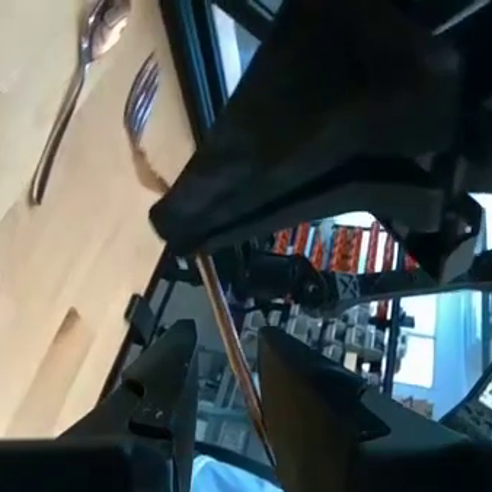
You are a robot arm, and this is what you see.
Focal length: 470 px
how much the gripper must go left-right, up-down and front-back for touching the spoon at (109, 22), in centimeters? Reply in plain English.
The fingertips need to go 6.2cm to the left, 10.1cm up and 25.2cm forward.
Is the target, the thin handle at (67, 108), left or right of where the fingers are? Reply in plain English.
It's left for the thin handle at (67, 108).
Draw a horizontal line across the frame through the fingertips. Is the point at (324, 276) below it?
No.
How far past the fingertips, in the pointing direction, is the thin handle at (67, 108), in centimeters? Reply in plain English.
About 21.7cm along the axis.
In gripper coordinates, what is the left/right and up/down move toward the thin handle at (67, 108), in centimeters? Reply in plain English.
Aligning the claw with the thin handle at (67, 108) in the gripper's own frame takes 8.6cm to the left and 4.8cm up.
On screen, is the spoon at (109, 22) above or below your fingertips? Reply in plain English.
In the picture, the spoon at (109, 22) is above the fingertips.
